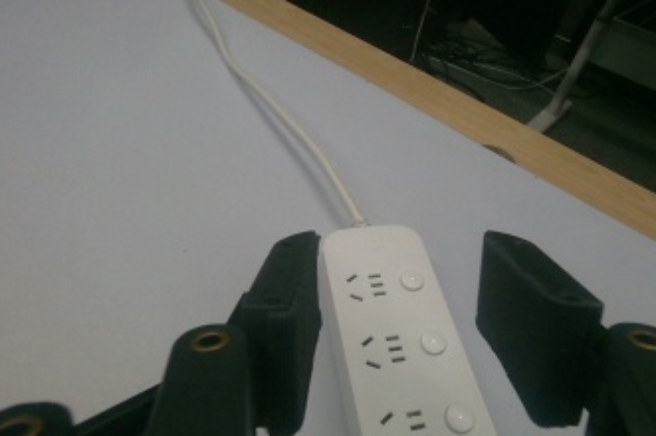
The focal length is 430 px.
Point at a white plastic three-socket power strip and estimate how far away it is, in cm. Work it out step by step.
Position in the image: (409, 347)
Edge pixels: (340, 371), (460, 345)
Span in the image = sqrt((460 - 340)^2 + (371 - 345)^2) = 123 px
Physical span ≈ 6.8 cm
Depth = focal length * physical span / span in the image = 430 * 6.8 / 123 = 23.8 cm
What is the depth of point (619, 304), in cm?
31.0
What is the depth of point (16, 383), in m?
0.229
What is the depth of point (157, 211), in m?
0.312
